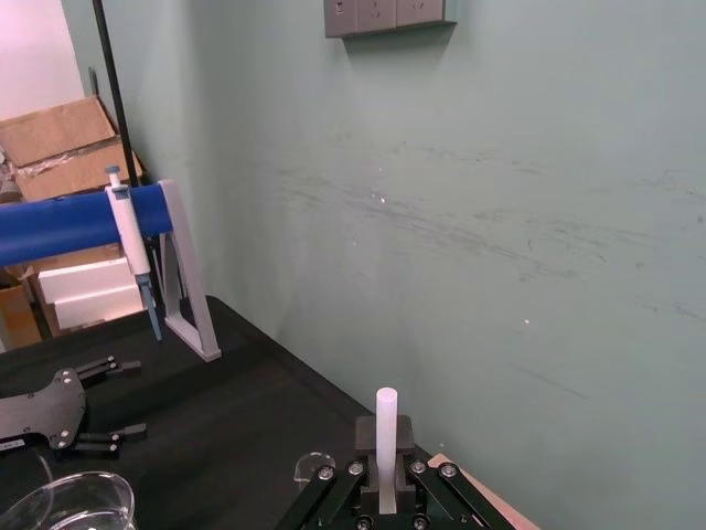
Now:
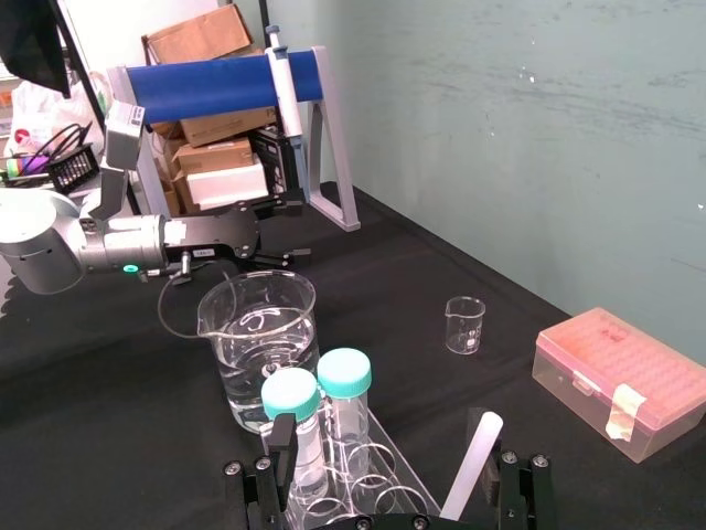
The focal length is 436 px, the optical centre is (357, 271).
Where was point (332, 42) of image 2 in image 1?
[201, 142]
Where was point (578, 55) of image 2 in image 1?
[418, 185]
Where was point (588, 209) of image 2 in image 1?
[442, 317]
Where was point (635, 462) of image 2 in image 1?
out of view
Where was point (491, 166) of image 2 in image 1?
[356, 272]
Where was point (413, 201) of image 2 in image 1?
[288, 299]
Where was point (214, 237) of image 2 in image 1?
[24, 425]
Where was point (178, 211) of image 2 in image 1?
[29, 308]
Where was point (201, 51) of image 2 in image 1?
[57, 141]
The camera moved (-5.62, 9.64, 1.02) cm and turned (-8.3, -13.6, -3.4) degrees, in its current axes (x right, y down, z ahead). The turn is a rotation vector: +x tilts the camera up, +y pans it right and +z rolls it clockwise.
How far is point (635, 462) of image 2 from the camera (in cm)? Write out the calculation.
Same point in image 1: out of view, so can't triangulate
Estimated depth ≈ 34.2 cm
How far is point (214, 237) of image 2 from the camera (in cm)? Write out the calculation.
Same point in image 1: (24, 425)
Lens distortion: small
Without the rotation = (24, 425) rotated by (8.3, 13.6, 3.4) degrees = (168, 328)
Shift in y = 328 - 237 = 91 px
Pixels from centre = 328 - 271 = 57 px
Depth = (focal length * move down - pixels from centre * move ahead) / shift = (436 * 9.64 - 57 * 1.02) / 91 = (4203.04 - 58.14) / 91 = 4144.9 / 91 = 45.5 cm
